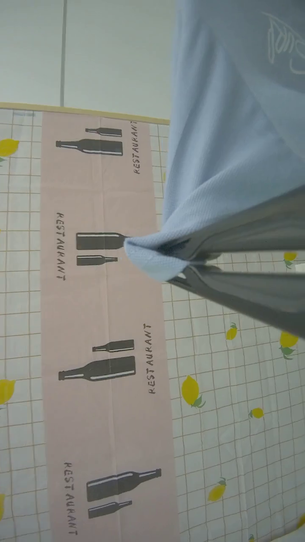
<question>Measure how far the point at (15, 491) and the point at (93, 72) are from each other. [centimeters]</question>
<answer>~125.8 cm</answer>
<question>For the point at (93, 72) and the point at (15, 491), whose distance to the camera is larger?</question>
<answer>The point at (93, 72)</answer>
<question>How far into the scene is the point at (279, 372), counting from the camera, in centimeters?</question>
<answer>~57.8 cm</answer>
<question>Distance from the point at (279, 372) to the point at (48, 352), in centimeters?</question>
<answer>~61.9 cm</answer>
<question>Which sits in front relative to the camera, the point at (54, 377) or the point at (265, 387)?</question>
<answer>The point at (54, 377)</answer>
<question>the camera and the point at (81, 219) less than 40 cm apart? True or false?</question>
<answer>False</answer>
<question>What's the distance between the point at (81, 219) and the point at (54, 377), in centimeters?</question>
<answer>~36.3 cm</answer>
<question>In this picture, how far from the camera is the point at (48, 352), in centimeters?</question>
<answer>~45.3 cm</answer>
